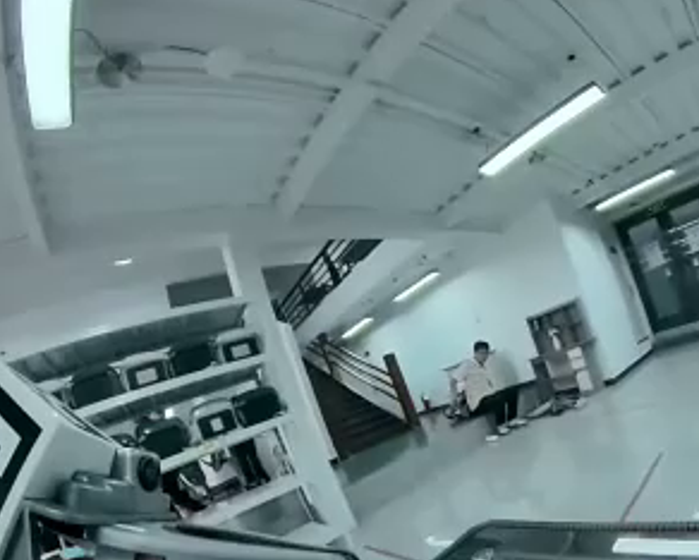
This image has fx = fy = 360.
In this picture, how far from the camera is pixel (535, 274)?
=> 4.41 m.
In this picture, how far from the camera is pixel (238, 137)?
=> 2.84 m.
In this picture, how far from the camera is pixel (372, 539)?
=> 2.18 m.
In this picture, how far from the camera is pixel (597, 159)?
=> 4.04 m.
